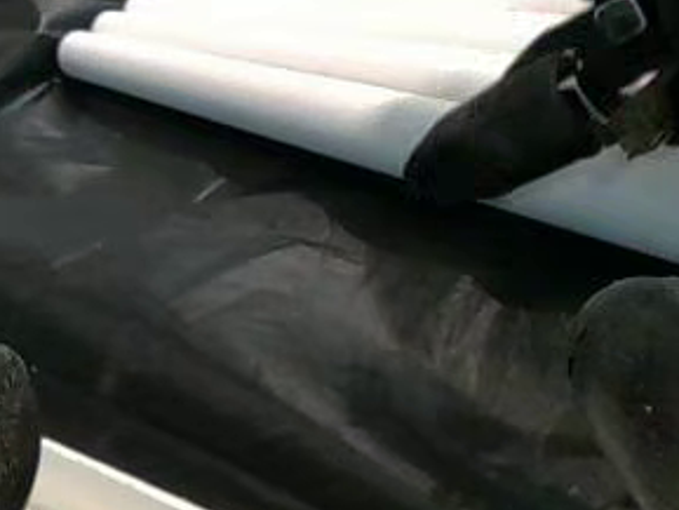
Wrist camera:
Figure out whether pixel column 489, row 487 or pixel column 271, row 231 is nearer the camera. pixel column 489, row 487
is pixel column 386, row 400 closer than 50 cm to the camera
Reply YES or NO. YES
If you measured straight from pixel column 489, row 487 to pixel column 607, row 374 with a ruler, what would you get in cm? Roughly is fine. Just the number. 17
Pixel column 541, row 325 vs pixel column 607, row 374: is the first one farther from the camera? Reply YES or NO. YES
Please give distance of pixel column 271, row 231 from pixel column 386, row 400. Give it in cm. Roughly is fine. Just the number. 10
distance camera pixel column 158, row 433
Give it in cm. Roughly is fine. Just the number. 28
